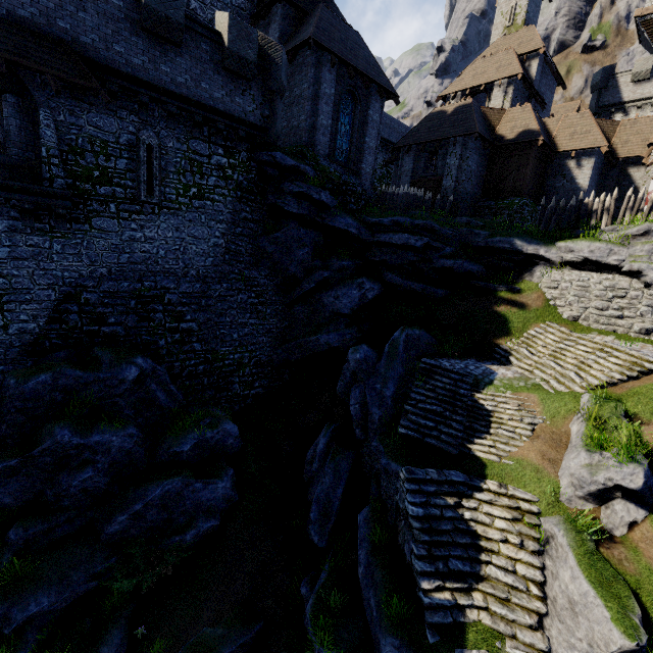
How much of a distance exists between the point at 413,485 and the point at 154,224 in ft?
45.7

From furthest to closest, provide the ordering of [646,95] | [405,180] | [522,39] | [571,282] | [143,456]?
[646,95], [522,39], [405,180], [571,282], [143,456]

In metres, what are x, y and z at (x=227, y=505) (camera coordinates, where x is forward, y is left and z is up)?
(12.79, 3.90, -7.01)

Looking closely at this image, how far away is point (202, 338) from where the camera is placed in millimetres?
15570

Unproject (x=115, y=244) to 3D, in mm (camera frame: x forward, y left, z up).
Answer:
(12953, 8359, 3259)

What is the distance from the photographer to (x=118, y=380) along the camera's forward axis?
464 inches

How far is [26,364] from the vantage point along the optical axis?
11.6 meters

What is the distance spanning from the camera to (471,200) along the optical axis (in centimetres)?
2447

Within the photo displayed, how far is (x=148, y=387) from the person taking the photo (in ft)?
42.7

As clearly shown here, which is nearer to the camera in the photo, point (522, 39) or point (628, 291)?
point (628, 291)

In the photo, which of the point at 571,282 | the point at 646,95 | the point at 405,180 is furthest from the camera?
the point at 646,95

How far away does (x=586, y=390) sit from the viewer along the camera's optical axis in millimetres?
11836

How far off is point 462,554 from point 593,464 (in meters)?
4.60

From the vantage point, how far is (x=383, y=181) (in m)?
39.8

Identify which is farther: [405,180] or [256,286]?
[405,180]

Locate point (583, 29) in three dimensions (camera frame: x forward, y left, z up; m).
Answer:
(70.38, -55.31, 64.11)

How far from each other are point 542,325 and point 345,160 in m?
14.4

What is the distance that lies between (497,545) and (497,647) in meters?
2.18

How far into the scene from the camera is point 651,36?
3591cm

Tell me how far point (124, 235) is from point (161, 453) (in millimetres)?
8712

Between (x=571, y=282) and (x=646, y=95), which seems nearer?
(x=571, y=282)

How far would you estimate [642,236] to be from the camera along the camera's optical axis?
15.4 meters

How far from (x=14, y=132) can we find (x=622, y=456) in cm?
2092
